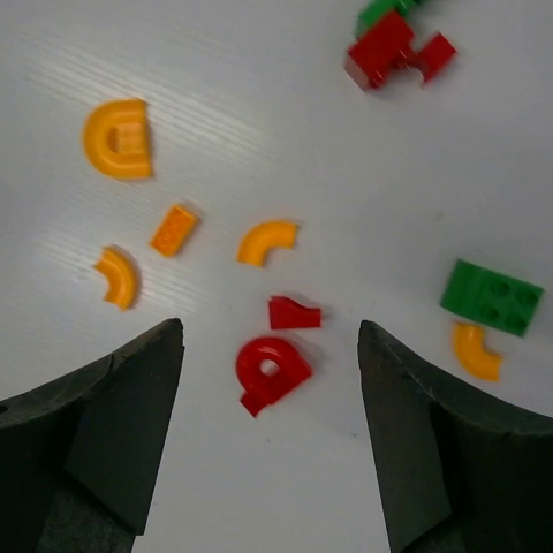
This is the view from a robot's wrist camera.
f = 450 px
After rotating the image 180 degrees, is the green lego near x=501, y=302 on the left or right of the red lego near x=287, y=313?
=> left
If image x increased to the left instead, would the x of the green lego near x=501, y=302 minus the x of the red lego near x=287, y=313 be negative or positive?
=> negative
